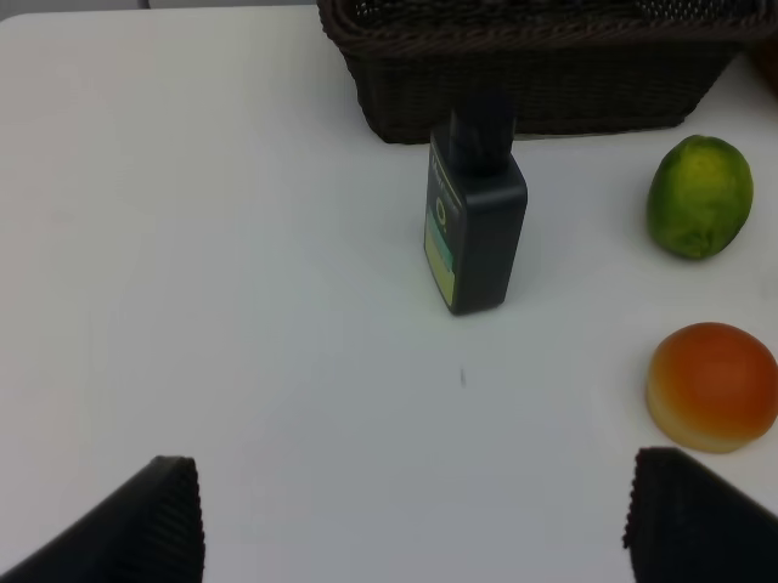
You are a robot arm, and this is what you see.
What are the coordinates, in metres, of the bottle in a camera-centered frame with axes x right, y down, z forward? (0.039, -0.052, 0.352)
